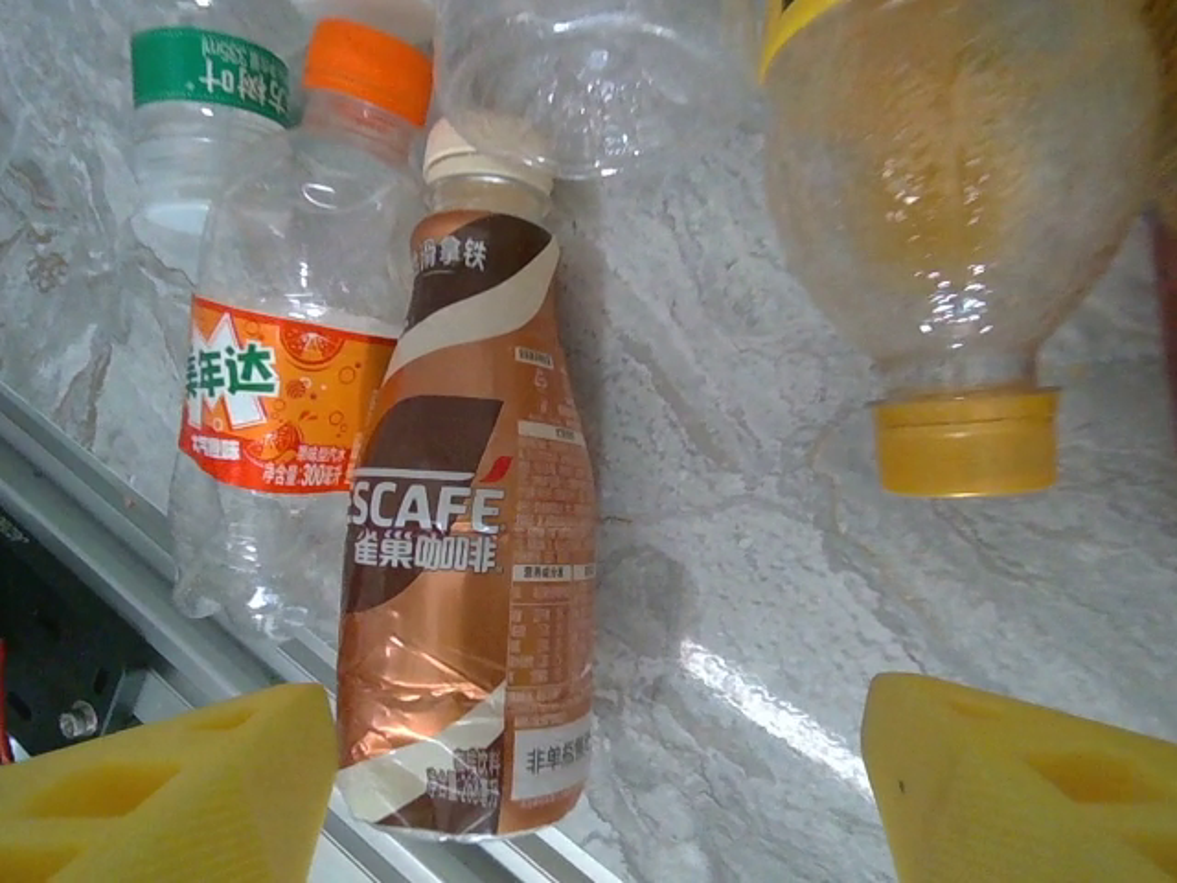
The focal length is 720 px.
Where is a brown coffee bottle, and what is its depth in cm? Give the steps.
Pixel: (469, 589)
Endpoints: (460, 836), (481, 152)
Size in the image = √((481 − 460)² + (836 − 152)²) = 684 px
Actual size ≈ 15.0 cm
Distance from the camera = focal length × actual size ÷ size in the image = 720 × 15.0 ÷ 684 = 15.8 cm
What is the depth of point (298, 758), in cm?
8.4
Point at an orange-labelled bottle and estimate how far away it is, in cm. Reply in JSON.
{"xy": [258, 398], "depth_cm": 16.5}
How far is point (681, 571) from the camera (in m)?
0.187
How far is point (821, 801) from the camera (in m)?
0.176
